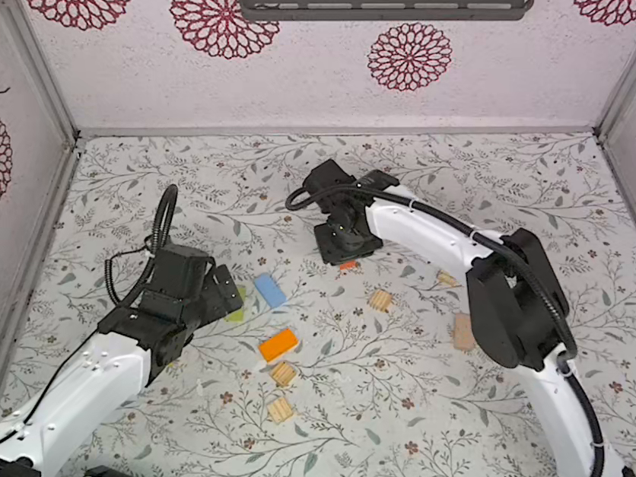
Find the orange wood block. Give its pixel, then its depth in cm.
(271, 348), 92.6 cm
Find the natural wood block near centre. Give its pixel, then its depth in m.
(283, 373), 0.884 m
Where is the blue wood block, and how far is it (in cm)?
(272, 292), 98.3 cm
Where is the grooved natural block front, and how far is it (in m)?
(280, 409), 0.851 m
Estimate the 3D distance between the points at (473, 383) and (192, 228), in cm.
56.9
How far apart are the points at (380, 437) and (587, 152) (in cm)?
76.4
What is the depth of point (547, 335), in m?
0.616
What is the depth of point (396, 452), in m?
0.823
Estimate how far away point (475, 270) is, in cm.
59.0
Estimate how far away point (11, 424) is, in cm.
46.5
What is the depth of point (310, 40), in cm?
111.7
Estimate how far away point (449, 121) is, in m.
1.282
